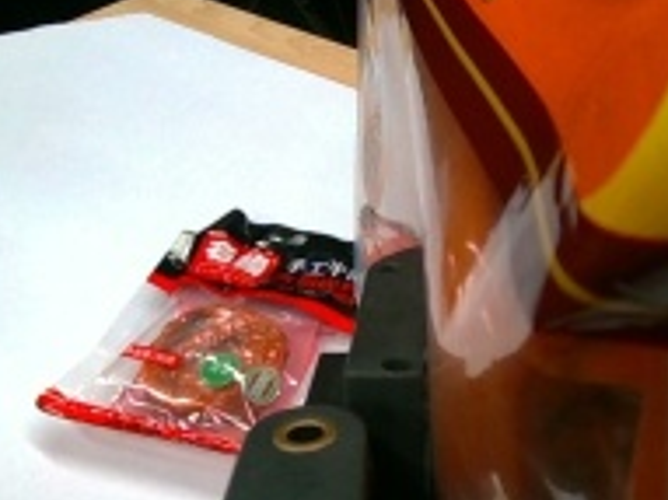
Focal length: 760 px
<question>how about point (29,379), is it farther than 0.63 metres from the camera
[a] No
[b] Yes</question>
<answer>[a] No</answer>
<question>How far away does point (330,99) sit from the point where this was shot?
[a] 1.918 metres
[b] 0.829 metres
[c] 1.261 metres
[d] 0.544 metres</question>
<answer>[d] 0.544 metres</answer>
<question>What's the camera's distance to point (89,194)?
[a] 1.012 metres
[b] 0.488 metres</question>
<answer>[b] 0.488 metres</answer>
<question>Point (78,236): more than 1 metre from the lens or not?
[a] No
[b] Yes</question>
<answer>[a] No</answer>
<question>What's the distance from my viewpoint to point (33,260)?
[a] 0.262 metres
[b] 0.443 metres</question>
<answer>[b] 0.443 metres</answer>
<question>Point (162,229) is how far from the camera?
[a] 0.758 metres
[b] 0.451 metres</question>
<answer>[b] 0.451 metres</answer>
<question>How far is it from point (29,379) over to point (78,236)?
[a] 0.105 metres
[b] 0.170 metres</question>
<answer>[a] 0.105 metres</answer>
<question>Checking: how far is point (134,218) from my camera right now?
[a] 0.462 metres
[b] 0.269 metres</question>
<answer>[a] 0.462 metres</answer>
